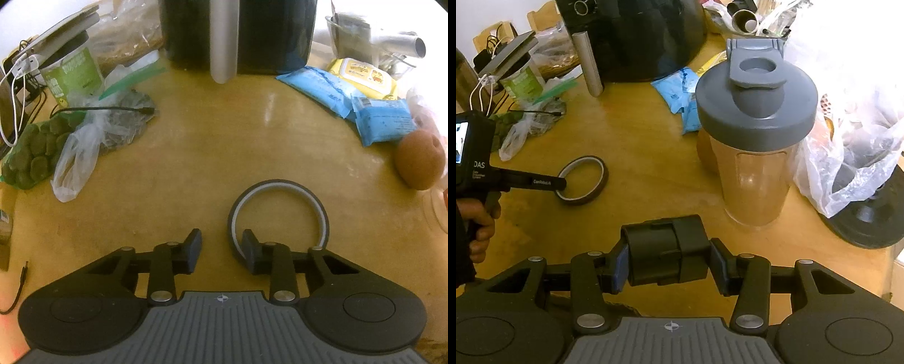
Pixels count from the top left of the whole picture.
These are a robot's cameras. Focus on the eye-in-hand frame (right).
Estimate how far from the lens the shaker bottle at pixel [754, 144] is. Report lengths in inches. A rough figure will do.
7 in
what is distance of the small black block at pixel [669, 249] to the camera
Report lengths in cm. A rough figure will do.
13 cm
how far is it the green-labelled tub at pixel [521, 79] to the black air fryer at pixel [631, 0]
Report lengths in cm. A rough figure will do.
33 cm
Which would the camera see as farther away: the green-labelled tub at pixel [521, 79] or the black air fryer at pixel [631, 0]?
The green-labelled tub
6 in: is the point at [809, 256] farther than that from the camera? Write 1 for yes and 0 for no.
1
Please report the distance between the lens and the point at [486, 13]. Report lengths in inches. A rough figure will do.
37 in
